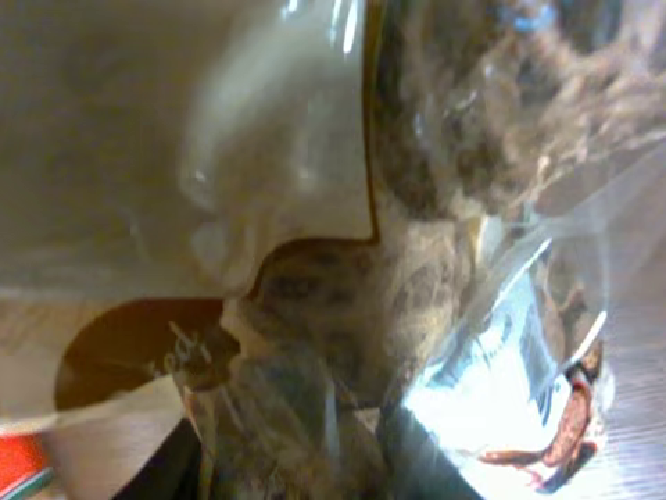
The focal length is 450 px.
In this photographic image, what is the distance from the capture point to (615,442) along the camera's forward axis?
138mm

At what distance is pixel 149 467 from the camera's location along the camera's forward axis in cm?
6.2

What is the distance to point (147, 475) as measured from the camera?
0.060 m

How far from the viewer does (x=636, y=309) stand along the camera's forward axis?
0.416 feet

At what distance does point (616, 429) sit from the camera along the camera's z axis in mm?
137
